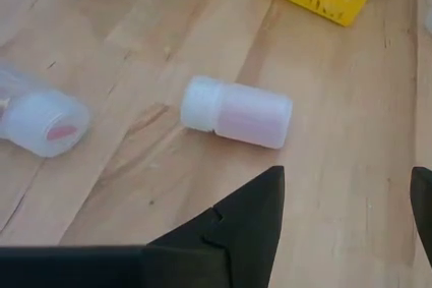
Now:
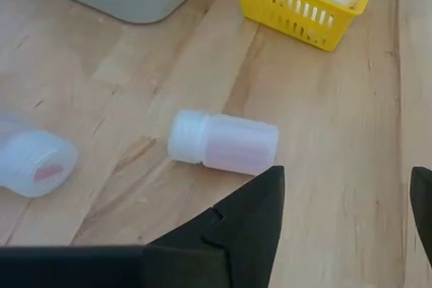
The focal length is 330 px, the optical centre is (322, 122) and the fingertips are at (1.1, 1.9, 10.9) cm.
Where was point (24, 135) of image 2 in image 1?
[37, 95]
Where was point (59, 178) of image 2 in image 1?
[72, 139]
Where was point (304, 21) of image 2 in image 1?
out of view
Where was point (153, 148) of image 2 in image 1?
[166, 114]
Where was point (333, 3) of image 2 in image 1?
out of view
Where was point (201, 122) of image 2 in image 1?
[214, 92]
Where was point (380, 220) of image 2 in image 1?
[392, 197]
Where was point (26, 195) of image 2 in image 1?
[40, 155]
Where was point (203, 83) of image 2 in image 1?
[217, 53]
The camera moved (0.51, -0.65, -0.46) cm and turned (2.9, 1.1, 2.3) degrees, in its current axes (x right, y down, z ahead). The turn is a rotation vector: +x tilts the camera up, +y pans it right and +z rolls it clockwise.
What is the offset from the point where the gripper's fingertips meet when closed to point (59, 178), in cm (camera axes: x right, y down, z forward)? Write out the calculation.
In image 1: (72, 139)
Lens distortion: small, but the parallax is too slight for a reliable depth
Depth ≈ 17.8 cm
Right of the camera ≈ -14.4 cm
Down from the camera ≈ 3.1 cm
From the fingertips = (right, down, depth) - fingertips = (-14.4, 3.1, 17.8) - (1.1, 1.9, 10.9) = (-15.5, 1.2, 6.9) cm
Between the fingers? no
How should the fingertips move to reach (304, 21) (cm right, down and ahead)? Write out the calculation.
In image 1: out of view, so can't triangulate
Depth ≈ 27.7 cm
Right of the camera = (x - centre x) * depth / focal length = (304 - 322) * 27.7 / 330 = -1.5 cm
Down from the camera = (y - centre y) * depth / focal length = (21 - 122) * 27.7 / 330 = -8.5 cm
From the fingertips = (right, down, depth) - fingertips = (-1.5, -8.5, 27.7) - (1.1, 1.9, 10.9) = (-2.6, -10.4, 16.8) cm
Between the fingers? no
